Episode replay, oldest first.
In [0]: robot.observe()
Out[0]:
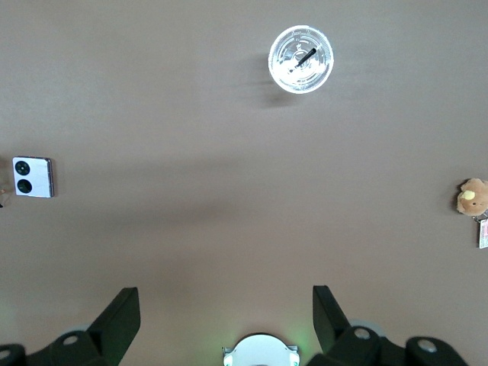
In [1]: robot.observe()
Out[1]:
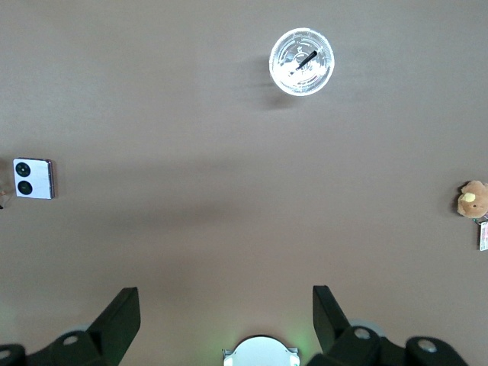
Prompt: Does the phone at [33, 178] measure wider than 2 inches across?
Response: yes

